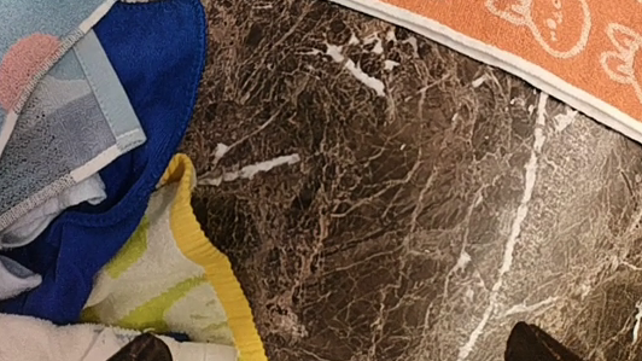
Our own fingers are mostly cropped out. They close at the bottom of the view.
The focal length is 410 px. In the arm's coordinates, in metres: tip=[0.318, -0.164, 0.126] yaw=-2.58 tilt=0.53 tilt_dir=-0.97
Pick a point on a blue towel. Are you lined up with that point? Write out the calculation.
Blue towel: at (153, 41)
Spot straight below the gripper: (343, 268)
Gap right in the image ~ -0.102 m
Gap up in the image ~ 0.122 m
Image right, in the arm's axes = (cos(yaw), sin(yaw)) = (cos(-2.58), sin(-2.58)) = (-0.846, -0.533)
Image up, in the arm's axes = (-sin(yaw), cos(yaw)) = (0.533, -0.846)
Move = gap right * image right + gap up * image up = -0.102 * (-0.846, -0.533) + 0.122 * (0.533, -0.846) = (0.151, -0.049) m
Goal = tip + move = (0.318, -0.164) + (0.151, -0.049) = (0.469, -0.213) m
Length of the move = sqrt(0.151**2 + (-0.049)**2) = 0.159 m
Lined up (within 0.02 m)? 0.159 >= 0.02, so no
